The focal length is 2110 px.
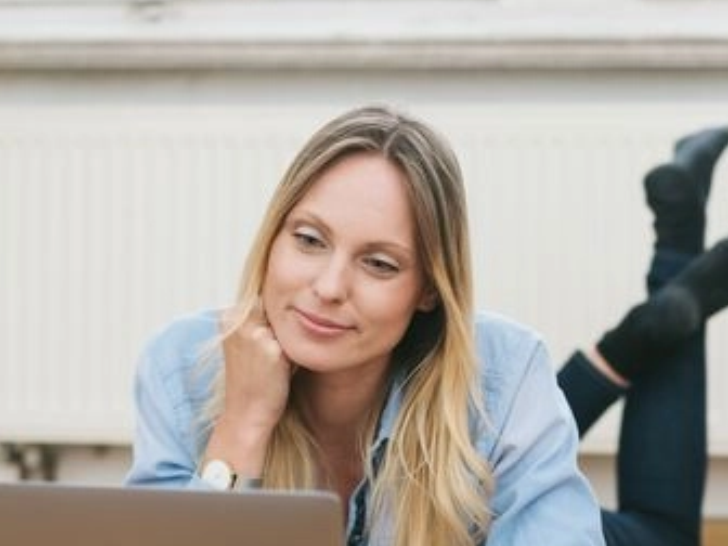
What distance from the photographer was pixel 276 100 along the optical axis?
340 centimetres

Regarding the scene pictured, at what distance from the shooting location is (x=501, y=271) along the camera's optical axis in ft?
10.6

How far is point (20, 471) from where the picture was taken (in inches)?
137

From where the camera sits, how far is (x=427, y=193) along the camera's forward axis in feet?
5.67

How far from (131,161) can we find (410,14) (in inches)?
19.8

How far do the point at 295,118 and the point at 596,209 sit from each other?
49 cm

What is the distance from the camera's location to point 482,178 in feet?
10.6

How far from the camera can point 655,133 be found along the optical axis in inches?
125

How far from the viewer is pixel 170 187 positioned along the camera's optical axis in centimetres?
336

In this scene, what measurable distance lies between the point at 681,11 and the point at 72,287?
3.47ft

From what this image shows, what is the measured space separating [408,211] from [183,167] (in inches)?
65.1

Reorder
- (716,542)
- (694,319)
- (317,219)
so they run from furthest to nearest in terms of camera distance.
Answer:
(716,542) > (694,319) > (317,219)

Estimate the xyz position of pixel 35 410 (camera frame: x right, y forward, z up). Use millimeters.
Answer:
(-522, 3398, -220)

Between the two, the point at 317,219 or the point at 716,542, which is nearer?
the point at 317,219

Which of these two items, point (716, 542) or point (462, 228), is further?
point (716, 542)

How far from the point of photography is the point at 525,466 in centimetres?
179

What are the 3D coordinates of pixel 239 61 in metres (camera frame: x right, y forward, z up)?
(-0.20, 3.36, 0.33)

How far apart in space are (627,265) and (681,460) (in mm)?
666

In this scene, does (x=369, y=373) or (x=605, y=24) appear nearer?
(x=369, y=373)

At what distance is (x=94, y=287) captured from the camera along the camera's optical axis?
3390mm

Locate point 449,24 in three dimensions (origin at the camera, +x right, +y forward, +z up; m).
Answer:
(0.14, 3.33, 0.39)

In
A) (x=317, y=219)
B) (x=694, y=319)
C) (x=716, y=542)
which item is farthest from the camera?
(x=716, y=542)

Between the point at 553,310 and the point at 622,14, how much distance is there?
18.9 inches
